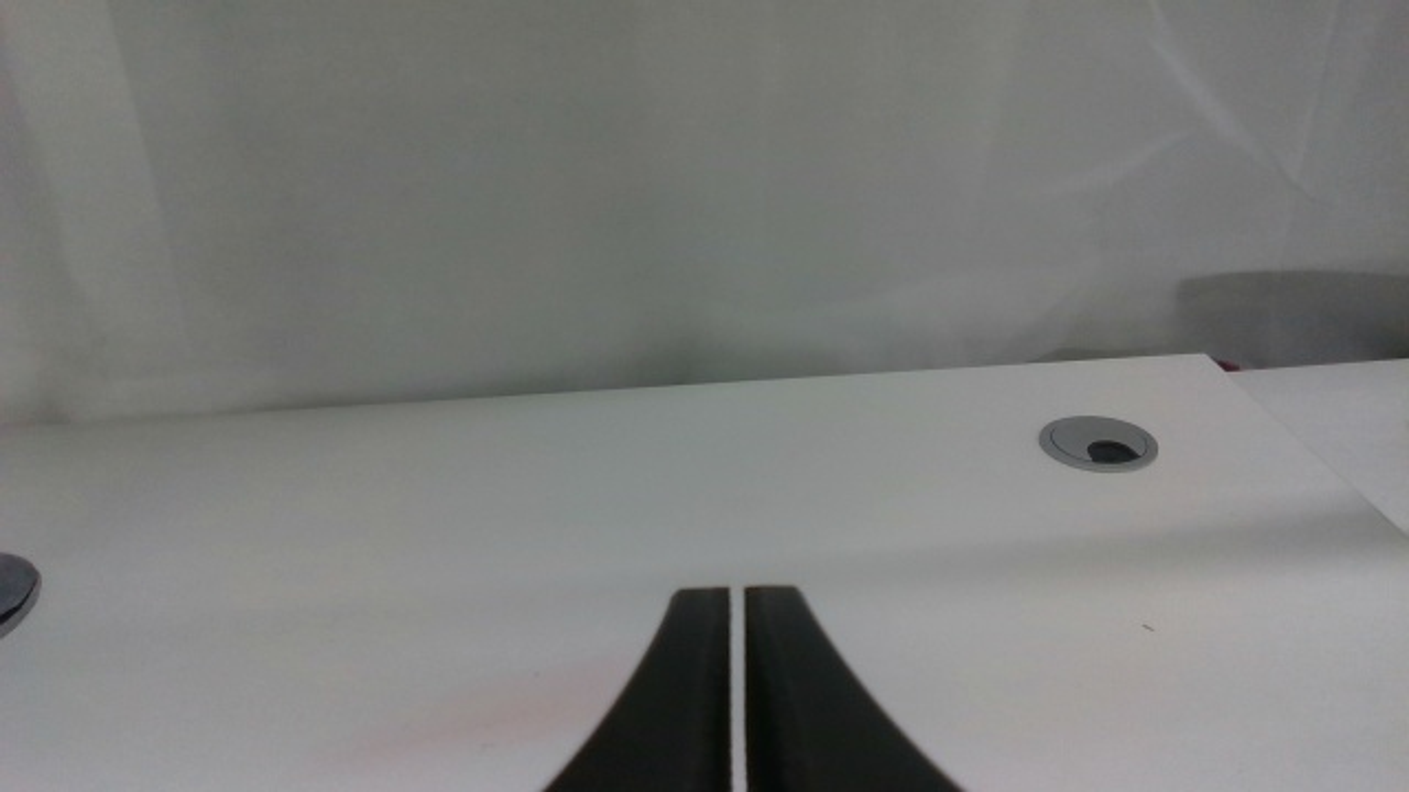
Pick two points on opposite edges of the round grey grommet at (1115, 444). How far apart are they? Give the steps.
Actual size ~ 5.6 cm
Opposite edges: (1042, 444), (1156, 444)
Size in pixels = 1156 - 1042 = 114 px
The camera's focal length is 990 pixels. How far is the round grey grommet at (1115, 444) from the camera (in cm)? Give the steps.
Depth = focal length * actual size / size in pixels = 990 * 5.6 / 114 = 48.6 cm
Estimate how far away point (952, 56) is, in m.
0.549
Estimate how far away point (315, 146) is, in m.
0.543
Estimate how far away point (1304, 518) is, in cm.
43.9
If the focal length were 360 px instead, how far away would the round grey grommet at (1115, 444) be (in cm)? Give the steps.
Depth = focal length * actual size / size in pixels = 360 * 5.6 / 114 = 17.7 cm
